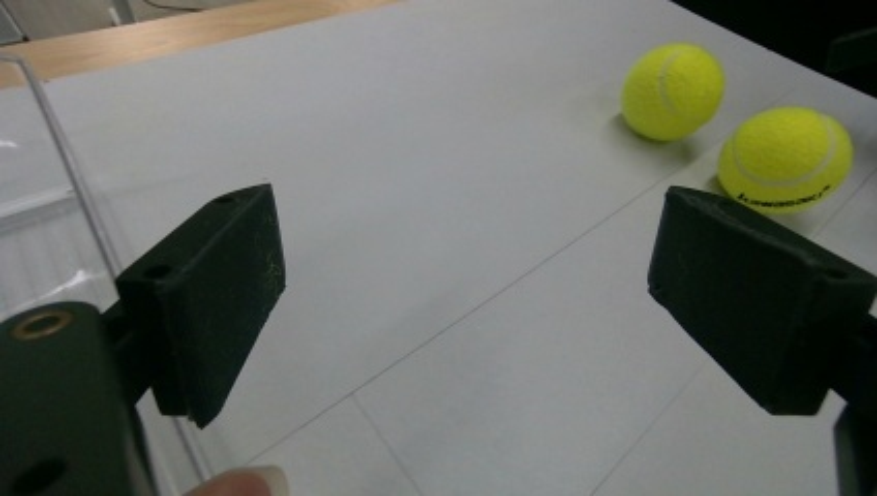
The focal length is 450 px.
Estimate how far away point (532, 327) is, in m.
0.223
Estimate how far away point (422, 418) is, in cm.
18.8
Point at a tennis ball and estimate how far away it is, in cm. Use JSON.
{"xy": [675, 85], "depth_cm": 29.6}
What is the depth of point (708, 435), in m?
0.200
